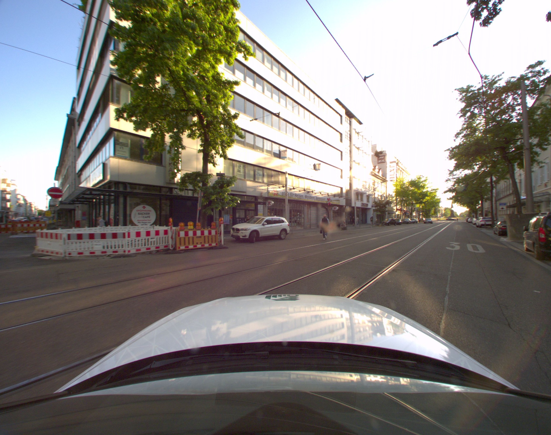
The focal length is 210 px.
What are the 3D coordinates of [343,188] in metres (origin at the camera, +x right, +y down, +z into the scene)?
(11.03, -4.74, 35.49)

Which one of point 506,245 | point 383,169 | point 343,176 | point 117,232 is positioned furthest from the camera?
point 383,169

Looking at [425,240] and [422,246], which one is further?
[425,240]

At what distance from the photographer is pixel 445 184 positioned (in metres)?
46.3

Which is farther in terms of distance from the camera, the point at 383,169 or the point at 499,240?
the point at 383,169

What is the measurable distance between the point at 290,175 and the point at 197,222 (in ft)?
41.2

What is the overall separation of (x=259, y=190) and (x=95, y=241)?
13874 millimetres

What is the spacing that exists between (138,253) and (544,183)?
41660 millimetres

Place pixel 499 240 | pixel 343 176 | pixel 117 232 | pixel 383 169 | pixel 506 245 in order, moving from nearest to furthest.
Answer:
pixel 117 232 → pixel 506 245 → pixel 499 240 → pixel 343 176 → pixel 383 169

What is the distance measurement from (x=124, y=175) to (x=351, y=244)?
14.6 m

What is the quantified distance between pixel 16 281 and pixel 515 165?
30.6 meters

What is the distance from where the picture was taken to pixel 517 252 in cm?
987

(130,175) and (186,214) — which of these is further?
(186,214)

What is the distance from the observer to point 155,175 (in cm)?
1364

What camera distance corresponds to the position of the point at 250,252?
1005cm

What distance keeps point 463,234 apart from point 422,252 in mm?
14527

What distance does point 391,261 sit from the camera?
757 cm

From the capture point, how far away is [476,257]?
8.33 meters

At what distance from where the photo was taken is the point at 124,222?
1277 centimetres

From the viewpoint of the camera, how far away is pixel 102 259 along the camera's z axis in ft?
32.8

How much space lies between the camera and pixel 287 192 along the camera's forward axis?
19.7 metres

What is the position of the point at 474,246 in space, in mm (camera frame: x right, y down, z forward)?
(11157, 1696, 11793)

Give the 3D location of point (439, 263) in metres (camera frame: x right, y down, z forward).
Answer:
(5.62, 1.63, 7.23)
